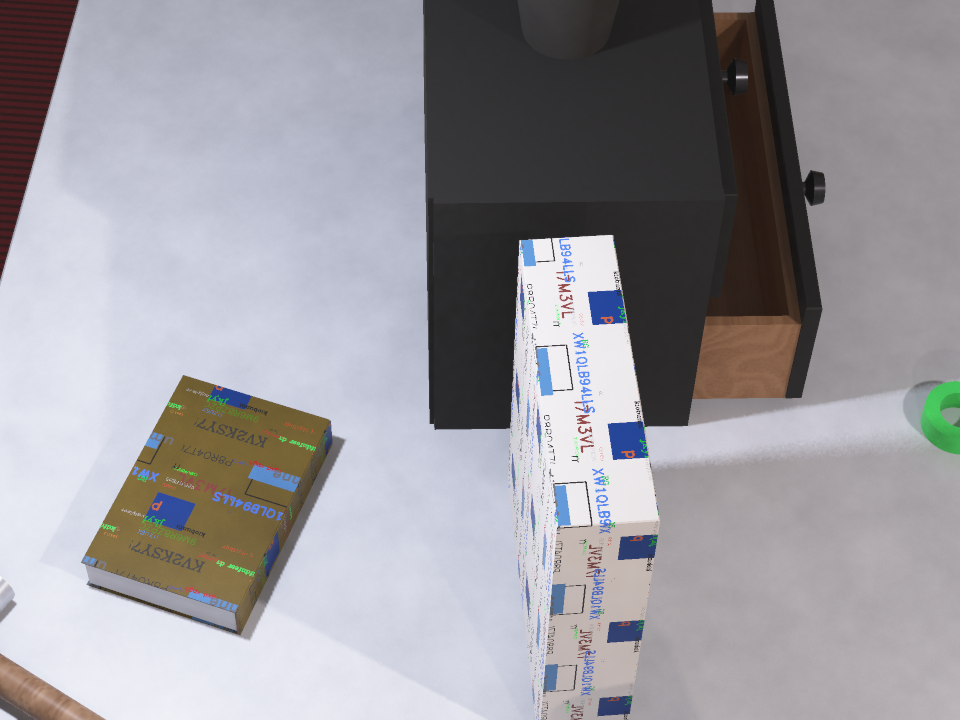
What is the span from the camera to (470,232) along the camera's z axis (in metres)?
1.395

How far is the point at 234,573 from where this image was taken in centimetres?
146.5

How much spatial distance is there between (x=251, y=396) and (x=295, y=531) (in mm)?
108

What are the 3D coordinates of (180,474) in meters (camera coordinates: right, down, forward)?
(-0.215, 0.082, 1.514)

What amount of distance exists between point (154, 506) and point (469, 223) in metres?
0.315

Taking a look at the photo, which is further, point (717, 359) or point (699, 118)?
point (717, 359)

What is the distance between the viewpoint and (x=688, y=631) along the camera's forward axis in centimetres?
147.9

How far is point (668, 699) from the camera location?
1.447 meters

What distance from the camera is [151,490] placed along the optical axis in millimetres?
1505

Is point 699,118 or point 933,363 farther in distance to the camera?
point 933,363

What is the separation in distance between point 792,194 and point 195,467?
48.1 centimetres

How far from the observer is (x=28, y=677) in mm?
1423

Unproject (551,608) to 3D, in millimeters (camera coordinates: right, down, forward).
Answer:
(43, 150, 1277)

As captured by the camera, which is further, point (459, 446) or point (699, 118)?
point (459, 446)

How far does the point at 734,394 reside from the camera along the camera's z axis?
1583 millimetres

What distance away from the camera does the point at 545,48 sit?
1446mm

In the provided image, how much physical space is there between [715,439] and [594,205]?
0.903 feet

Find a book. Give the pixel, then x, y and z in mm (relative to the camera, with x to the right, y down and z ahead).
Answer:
[209, 504], at (-192, 103, 1499)
